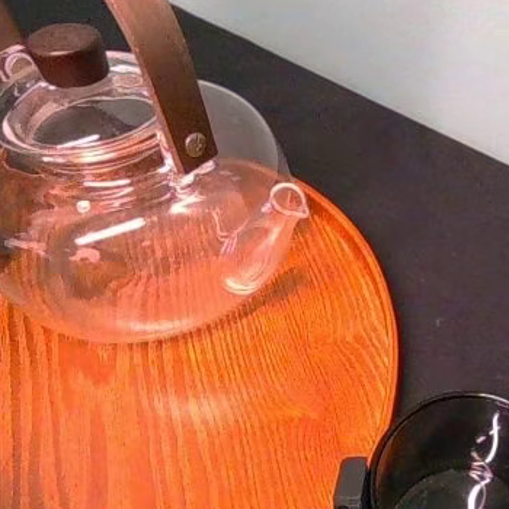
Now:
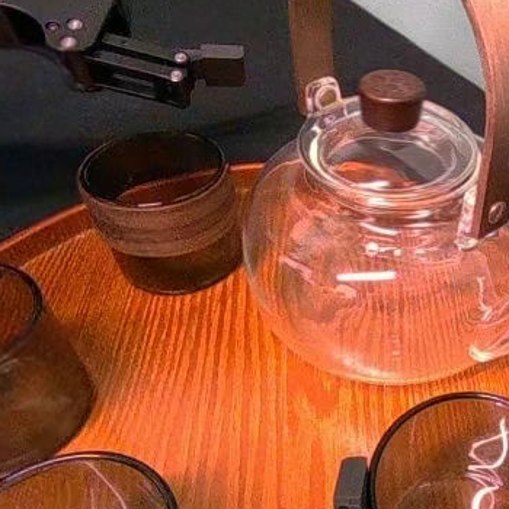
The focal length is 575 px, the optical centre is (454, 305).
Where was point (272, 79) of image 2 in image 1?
hidden
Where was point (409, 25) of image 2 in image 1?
out of view
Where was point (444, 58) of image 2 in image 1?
[210, 21]
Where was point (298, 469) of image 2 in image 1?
[79, 438]
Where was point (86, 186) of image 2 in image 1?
out of view
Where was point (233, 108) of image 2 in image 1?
out of view
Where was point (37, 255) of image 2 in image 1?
out of view
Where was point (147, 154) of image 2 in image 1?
out of view
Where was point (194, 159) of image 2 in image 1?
out of view
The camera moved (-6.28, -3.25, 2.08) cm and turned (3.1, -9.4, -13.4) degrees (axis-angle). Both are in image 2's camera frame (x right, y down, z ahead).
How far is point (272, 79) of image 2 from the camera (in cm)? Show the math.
In image 1: hidden, so can't triangulate
Depth by eye: about 49.3 cm
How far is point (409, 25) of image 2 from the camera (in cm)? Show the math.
In image 1: out of view, so can't triangulate
Depth by eye: about 56.9 cm
